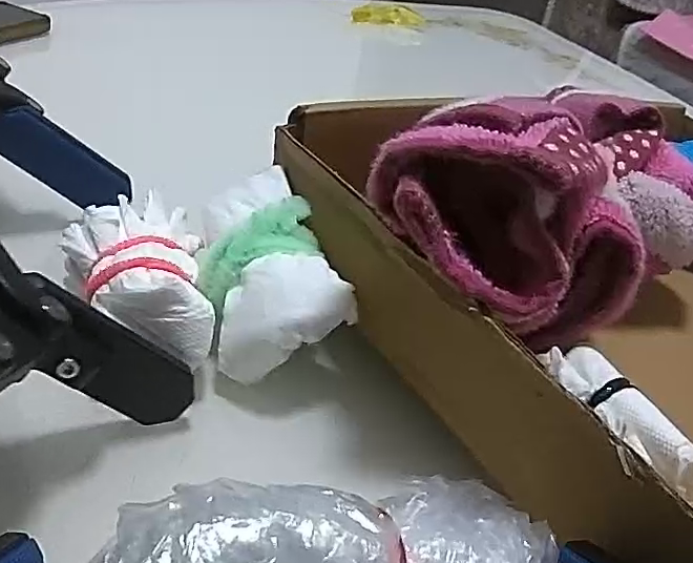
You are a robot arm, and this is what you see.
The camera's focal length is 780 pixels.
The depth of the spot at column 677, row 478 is 167 mm.
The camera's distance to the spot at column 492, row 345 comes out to 168 mm.
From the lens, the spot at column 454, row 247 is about 176 mm away.
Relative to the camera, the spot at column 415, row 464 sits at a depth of 197 mm.
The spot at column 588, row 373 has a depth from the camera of 196 mm.
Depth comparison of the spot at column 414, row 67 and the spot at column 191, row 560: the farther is the spot at column 414, row 67.
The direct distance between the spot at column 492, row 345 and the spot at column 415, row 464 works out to 46 mm.
